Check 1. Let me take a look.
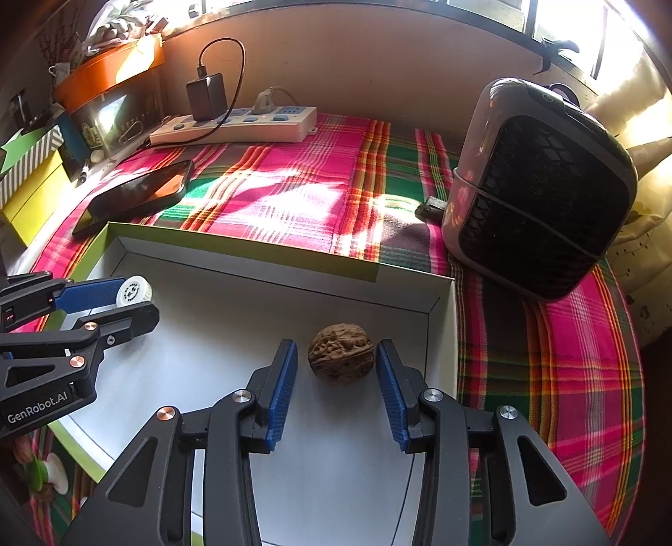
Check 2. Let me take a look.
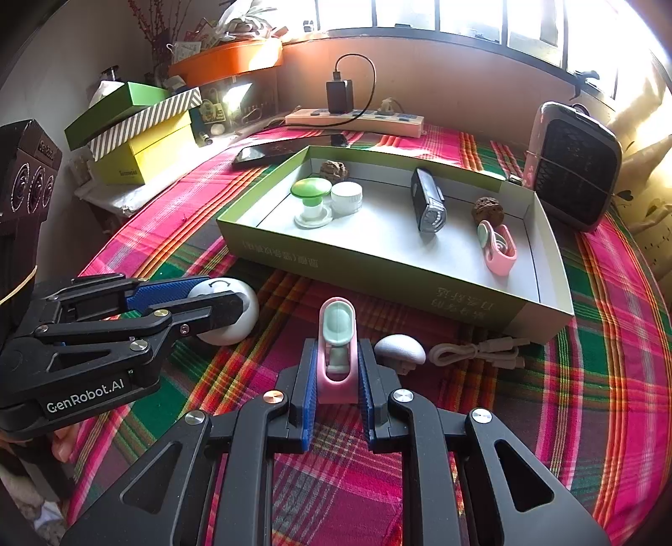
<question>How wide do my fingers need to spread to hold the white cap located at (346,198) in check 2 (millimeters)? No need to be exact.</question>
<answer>I'd say 26 mm.</answer>
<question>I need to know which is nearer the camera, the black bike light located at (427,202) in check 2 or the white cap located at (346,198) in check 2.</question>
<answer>The nearer one is the black bike light.</answer>
